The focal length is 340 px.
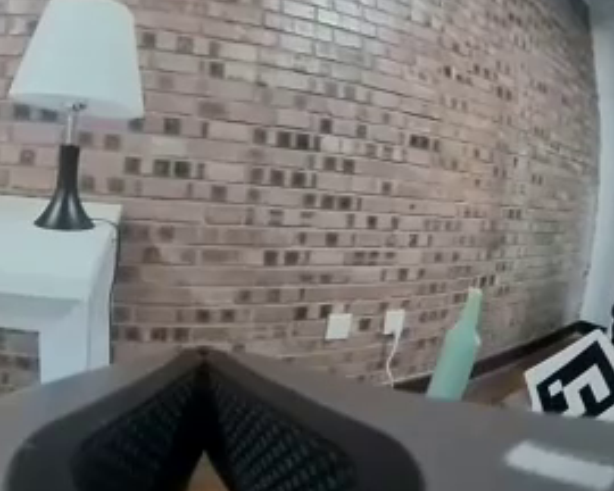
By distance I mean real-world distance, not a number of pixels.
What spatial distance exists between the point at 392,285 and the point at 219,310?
0.66m

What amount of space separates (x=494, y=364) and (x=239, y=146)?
1791mm

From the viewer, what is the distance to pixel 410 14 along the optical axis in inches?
46.30

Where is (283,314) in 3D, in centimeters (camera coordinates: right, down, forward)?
(-7.3, 22.7, 113.8)

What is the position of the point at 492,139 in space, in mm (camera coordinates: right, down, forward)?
(859, -443, 1513)

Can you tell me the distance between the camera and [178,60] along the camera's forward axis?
806 millimetres

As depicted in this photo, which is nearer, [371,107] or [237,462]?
[237,462]

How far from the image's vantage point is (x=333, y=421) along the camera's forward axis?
7.2 cm

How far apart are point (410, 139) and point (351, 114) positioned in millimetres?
278

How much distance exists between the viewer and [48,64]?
31.7 cm

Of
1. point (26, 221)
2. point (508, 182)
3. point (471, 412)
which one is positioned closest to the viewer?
point (471, 412)

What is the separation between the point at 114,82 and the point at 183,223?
56.7 centimetres

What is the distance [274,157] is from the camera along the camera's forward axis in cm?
100.8

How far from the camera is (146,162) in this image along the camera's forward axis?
827mm

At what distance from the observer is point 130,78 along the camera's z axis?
0.42 metres

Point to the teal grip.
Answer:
(455, 351)

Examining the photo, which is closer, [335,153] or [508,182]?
[335,153]

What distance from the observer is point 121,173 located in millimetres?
801
